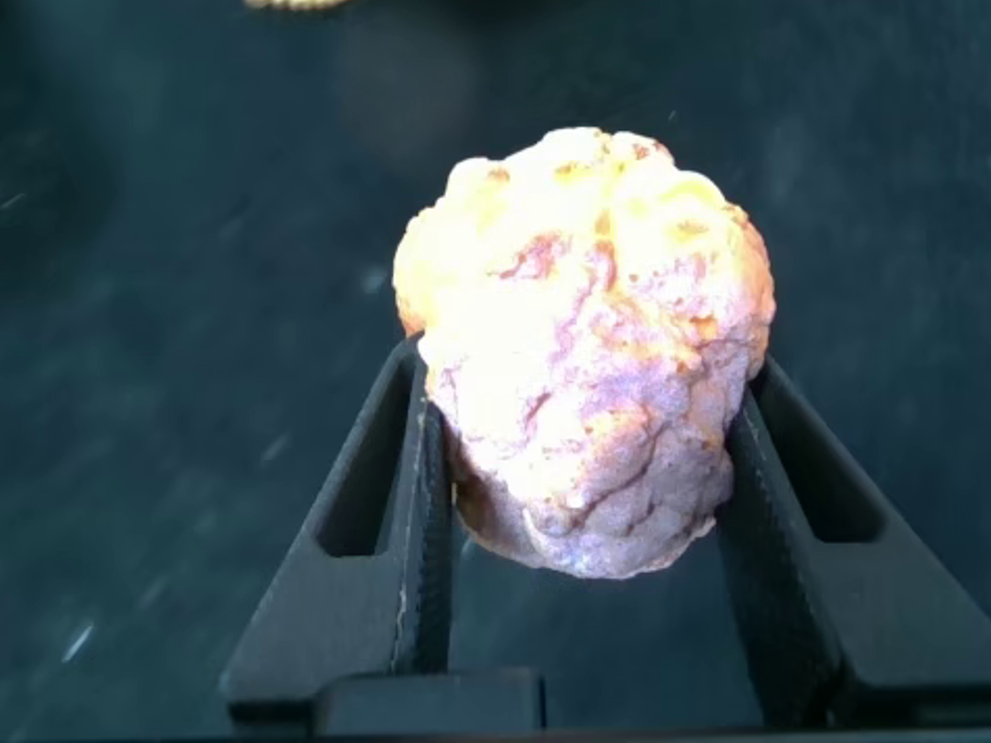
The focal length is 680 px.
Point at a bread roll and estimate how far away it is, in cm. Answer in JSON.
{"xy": [586, 350], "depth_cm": 8.9}
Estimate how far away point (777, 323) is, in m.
0.20
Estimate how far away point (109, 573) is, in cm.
16.9
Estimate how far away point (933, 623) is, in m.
0.07
